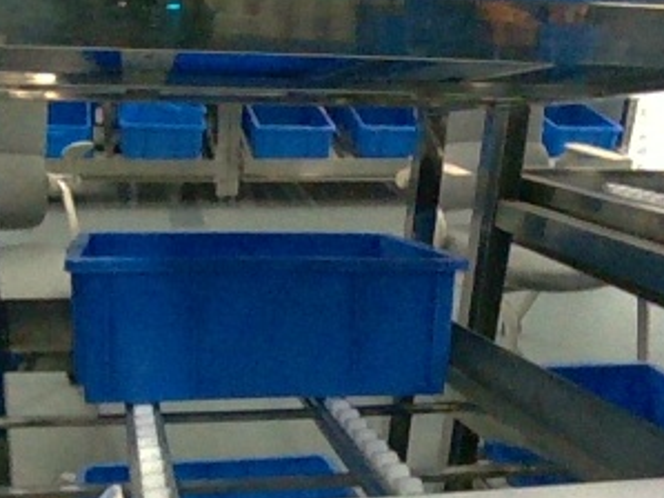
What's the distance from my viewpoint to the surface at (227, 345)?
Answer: approximately 0.986 metres
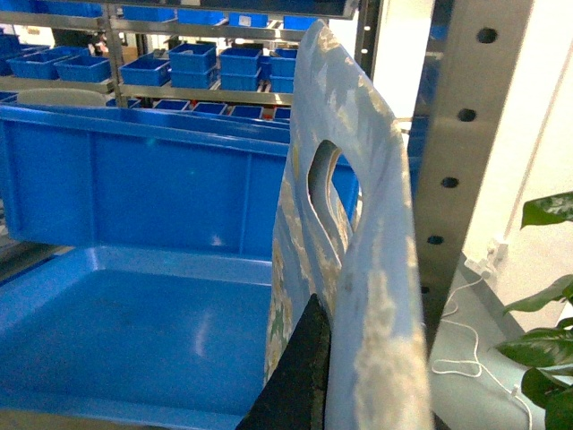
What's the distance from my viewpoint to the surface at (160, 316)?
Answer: approximately 0.404 metres
